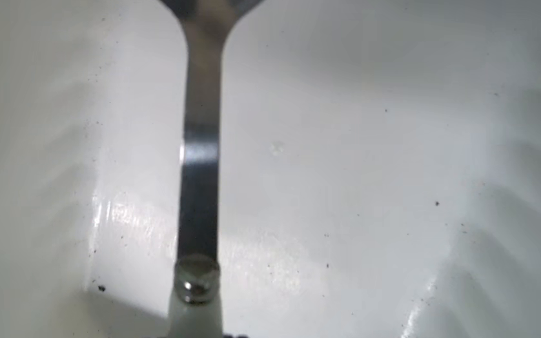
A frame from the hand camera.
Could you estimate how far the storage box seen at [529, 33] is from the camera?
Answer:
150 mm
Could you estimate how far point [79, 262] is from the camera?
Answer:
171 mm
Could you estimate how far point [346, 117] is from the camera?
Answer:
157 mm
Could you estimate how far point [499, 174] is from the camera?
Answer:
163 mm
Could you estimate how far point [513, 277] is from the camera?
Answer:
152 mm
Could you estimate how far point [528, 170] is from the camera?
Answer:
154 mm
